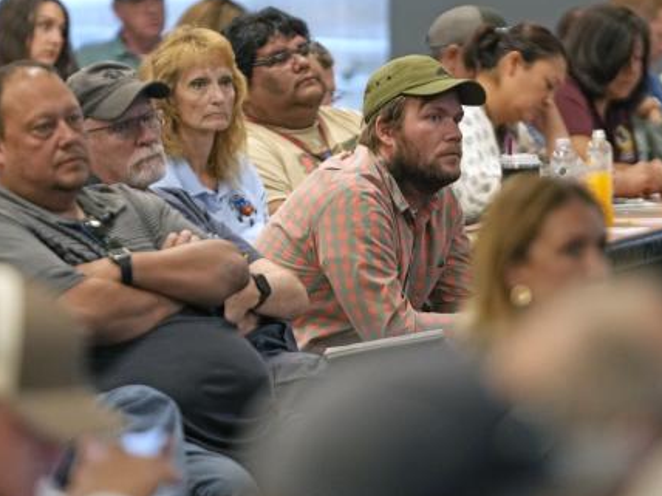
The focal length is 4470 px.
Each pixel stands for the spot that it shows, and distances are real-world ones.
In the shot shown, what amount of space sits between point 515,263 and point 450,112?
3.53m

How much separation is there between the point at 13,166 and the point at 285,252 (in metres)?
1.42

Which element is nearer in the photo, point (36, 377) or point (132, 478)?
point (36, 377)

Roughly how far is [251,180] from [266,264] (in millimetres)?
1759

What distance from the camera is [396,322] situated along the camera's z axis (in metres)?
9.71

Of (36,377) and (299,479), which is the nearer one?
(299,479)

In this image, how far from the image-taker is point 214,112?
35.5 feet

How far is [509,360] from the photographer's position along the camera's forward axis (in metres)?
3.34

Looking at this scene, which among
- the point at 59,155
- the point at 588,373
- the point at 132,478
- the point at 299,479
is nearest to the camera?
the point at 299,479

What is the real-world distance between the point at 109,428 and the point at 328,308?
5.35m

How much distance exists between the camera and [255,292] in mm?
9359

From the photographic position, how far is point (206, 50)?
1107 cm

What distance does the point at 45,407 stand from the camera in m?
4.45

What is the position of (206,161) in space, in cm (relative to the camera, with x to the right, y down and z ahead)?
(-31, -21, 1100)

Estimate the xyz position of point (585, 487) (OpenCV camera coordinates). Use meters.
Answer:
(0.16, 0.15, 2.80)

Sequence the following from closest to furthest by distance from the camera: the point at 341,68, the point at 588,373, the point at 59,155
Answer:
the point at 588,373 < the point at 59,155 < the point at 341,68

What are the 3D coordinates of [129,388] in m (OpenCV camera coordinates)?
(-0.36, 0.25, 7.89)

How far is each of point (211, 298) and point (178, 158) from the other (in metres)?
2.17

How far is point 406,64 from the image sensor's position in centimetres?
1040

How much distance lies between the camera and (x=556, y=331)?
343 cm

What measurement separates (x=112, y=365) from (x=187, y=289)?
0.74ft

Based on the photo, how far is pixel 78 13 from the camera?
22.0 metres
